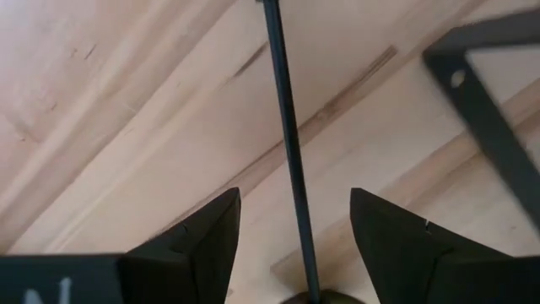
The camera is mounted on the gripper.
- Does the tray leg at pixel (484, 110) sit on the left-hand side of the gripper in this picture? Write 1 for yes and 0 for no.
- 0
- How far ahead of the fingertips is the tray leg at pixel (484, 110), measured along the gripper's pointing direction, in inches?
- Estimated 1.0 inches.
